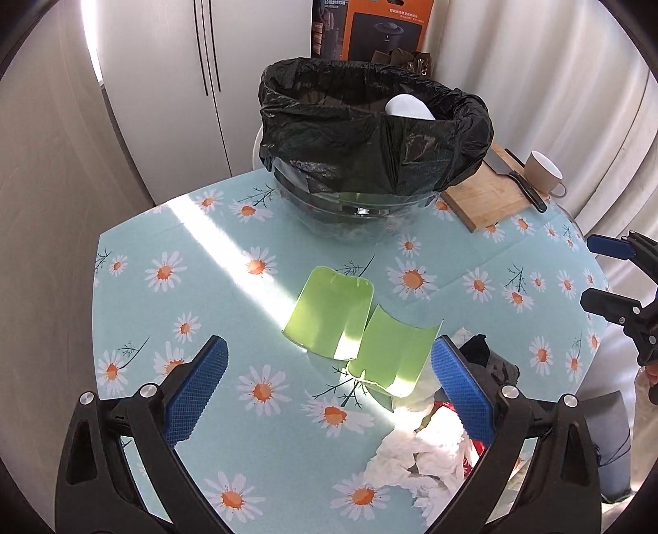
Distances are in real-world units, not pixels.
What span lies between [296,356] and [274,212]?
0.20m

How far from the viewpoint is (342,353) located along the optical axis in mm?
249

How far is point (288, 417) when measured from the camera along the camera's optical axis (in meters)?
0.22

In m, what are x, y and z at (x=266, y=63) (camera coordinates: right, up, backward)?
(-0.291, 0.964, -0.884)

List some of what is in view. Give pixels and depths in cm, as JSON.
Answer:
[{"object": "black trash bag", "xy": [370, 136], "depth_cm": 17.0}, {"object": "green folded carton", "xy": [358, 325], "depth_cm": 24.7}, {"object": "white cup", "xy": [409, 108], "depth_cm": 27.2}]

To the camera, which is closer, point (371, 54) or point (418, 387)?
point (418, 387)

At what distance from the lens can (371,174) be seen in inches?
7.76

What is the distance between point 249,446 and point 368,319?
187 mm

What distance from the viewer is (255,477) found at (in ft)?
0.58

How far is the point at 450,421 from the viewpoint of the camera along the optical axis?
0.18m

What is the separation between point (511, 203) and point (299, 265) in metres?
0.42

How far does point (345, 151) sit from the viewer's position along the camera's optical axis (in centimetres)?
18.5

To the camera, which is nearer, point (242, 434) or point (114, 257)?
point (242, 434)

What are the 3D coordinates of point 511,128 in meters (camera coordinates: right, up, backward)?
(0.712, 0.539, -0.681)

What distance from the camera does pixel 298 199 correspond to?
276 millimetres

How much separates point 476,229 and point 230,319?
0.38m

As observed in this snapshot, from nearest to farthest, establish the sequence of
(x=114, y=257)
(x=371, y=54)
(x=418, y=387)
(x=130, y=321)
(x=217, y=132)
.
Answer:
(x=418, y=387)
(x=130, y=321)
(x=114, y=257)
(x=371, y=54)
(x=217, y=132)

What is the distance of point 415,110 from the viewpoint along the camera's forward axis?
10.57 inches
